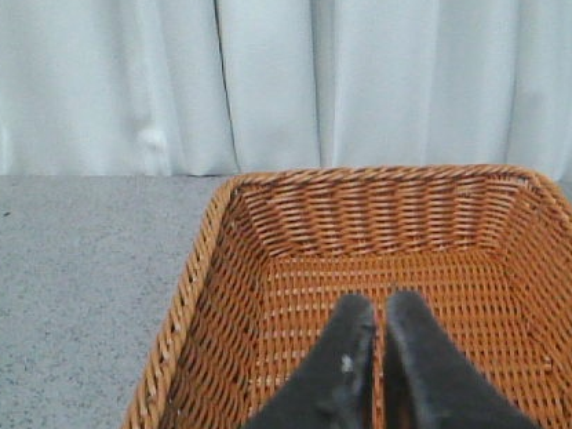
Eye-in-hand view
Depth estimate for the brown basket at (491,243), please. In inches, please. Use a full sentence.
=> The z-distance from the camera to the brown basket at (491,243) is 20.1 in.
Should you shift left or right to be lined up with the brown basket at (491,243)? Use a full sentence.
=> Compared with the jaws, the brown basket at (491,243) is off to the right.
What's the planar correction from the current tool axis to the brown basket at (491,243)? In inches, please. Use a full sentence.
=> The alignment correction needed for the brown basket at (491,243) in the gripper's frame is 3.6 in to the right and 6.0 in down.
